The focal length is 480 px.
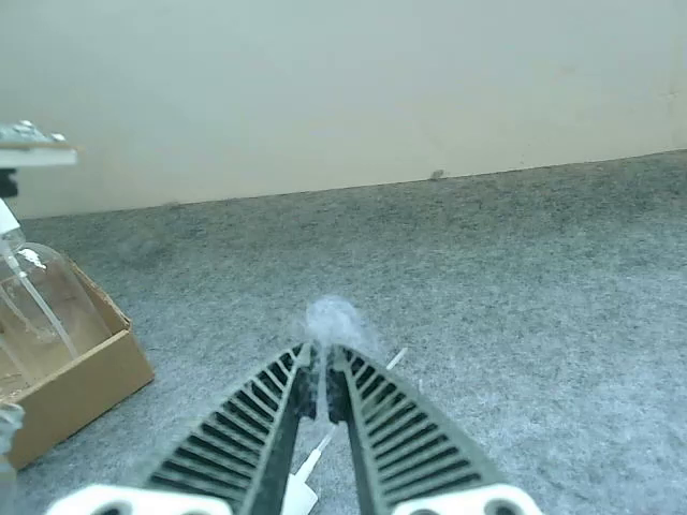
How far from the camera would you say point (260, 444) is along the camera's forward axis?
9.3 cm

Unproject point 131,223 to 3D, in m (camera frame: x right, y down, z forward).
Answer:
(-0.221, -0.034, 0.479)

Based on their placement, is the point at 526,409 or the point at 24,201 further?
the point at 24,201

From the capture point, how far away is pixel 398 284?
334 mm

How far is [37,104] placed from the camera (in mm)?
451

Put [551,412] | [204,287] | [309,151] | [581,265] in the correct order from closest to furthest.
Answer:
[551,412] < [581,265] < [204,287] < [309,151]

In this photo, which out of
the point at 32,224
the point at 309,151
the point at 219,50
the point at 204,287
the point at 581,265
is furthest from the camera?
the point at 32,224

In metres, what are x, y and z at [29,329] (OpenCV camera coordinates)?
(-0.238, 0.053, 0.354)

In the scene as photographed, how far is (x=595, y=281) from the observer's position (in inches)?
12.08

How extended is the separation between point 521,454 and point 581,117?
1.005ft

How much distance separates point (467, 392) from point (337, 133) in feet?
0.897

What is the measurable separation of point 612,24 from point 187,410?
40.4 centimetres

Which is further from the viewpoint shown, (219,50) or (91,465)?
(219,50)

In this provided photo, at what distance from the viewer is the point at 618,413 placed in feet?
0.754

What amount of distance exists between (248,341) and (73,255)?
0.236 metres

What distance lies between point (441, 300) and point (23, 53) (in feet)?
1.381

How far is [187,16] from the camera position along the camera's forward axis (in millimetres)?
394

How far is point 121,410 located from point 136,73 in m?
0.295

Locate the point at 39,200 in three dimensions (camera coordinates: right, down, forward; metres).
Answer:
(-0.335, -0.061, 0.513)

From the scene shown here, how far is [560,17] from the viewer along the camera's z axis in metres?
0.370

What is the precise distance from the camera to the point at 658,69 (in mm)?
385

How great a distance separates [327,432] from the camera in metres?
0.245

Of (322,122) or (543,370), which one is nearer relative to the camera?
(543,370)
